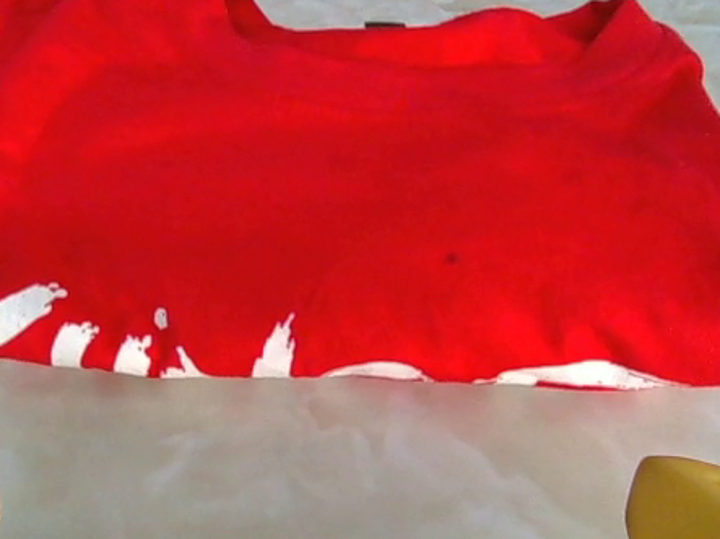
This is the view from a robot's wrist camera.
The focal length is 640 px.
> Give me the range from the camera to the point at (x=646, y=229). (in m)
Approximately 0.17 m.
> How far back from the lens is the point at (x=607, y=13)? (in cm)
Approximately 23 cm.
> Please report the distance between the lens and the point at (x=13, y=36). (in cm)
Approximately 21 cm.
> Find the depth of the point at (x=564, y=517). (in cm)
Approximately 16 cm.
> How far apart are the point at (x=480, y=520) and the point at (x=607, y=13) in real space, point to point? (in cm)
Approximately 18 cm.
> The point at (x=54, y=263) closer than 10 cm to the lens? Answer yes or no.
No.
